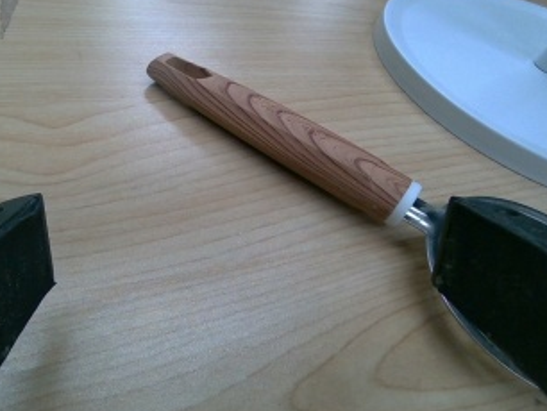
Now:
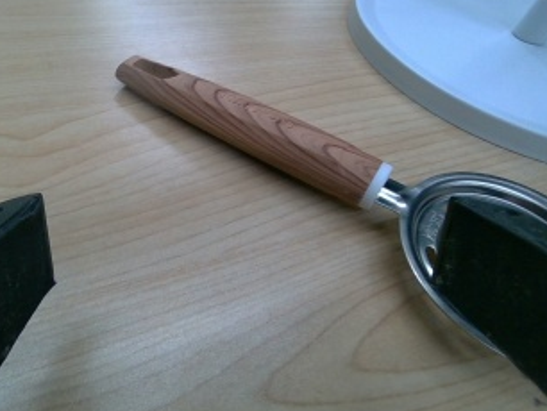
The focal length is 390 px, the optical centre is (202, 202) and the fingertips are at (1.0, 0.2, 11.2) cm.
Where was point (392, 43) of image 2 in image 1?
[418, 64]
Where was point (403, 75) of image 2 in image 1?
[429, 97]
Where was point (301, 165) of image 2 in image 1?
[331, 176]
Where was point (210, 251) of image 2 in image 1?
[236, 255]
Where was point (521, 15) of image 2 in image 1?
[543, 46]
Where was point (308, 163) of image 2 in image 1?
[338, 175]
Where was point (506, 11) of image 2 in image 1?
[526, 41]
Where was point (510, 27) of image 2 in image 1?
[531, 57]
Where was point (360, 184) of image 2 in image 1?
[389, 201]
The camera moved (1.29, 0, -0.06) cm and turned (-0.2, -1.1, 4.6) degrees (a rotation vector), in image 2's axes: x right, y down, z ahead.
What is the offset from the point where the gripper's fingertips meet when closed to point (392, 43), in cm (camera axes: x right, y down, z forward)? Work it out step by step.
Same point in image 1: (418, 64)
Lens distortion: small
Without the rotation = (418, 64) rotated by (0.2, 1.1, -4.6) degrees = (416, 44)
Disparity in x = 416 − 392 = 24 px
Pixels from centre = 416 − 202 = 214 px
Depth = (focal length × move right − pixels from centre × move ahead) ÷ disparity = (390 × 1.29 − 214 × (-0.06)) ÷ 24 = (503.1 − (-12.84)) ÷ 24 = 515.94 ÷ 24 = 21.5 cm
Right of the camera = (x − centre x) × depth ÷ focal length = (392 − 202) × 21.5 ÷ 390 = 10.5 cm
Down from the camera = (y − centre y) × depth ÷ focal length = (43 − 202) × 21.5 ÷ 390 = -8.8 cm
Offset = (right, down, depth) − fingertips = (10.5, -8.8, 21.5) − (1.0, 0.2, 11.2) = (9.5, -9.0, 10.3) cm
Between the fingers? no
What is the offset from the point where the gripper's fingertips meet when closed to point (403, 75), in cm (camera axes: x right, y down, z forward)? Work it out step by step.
Same point in image 1: (429, 97)
Lens distortion: small
Without the rotation = (429, 97) rotated by (0.2, 1.1, -4.6) degrees = (430, 76)
Disparity in x = 430 − 403 = 27 px
Pixels from centre = 430 − 202 = 228 px
Depth = (focal length × move right − pixels from centre × move ahead) ÷ disparity = (390 × 1.29 − 228 × (-0.06)) ÷ 27 = (503.1 − (-13.68)) ÷ 27 = 516.78 ÷ 27 = 19.1 cm
Right of the camera = (x − centre x) × depth ÷ focal length = (403 − 202) × 19.1 ÷ 390 = 9.8 cm
Down from the camera = (y − centre y) × depth ÷ focal length = (75 − 202) × 19.1 ÷ 390 = -6.2 cm
Offset = (right, down, depth) − fingertips = (9.8, -6.2, 19.1) − (1.0, 0.2, 11.2) = (8.8, -6.4, 7.9) cm
Between the fingers? no
